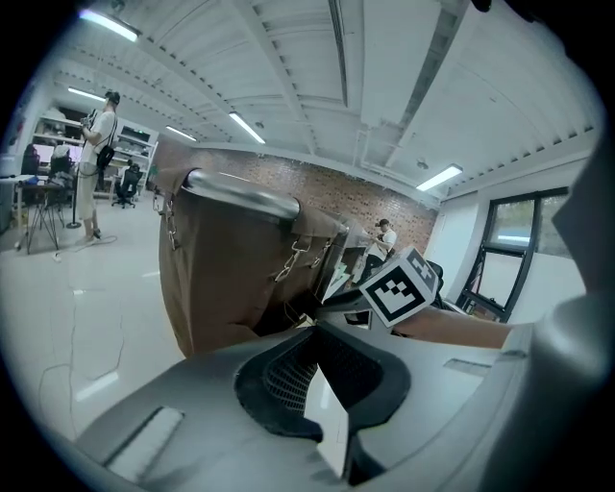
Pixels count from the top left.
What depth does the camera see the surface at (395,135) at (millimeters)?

1719 mm

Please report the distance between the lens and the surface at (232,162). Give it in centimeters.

380.7 cm

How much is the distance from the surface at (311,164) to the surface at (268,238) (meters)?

3.780 m

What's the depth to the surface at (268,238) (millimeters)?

146 mm

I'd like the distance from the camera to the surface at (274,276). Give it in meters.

0.177 m

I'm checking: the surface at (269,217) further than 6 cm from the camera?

yep

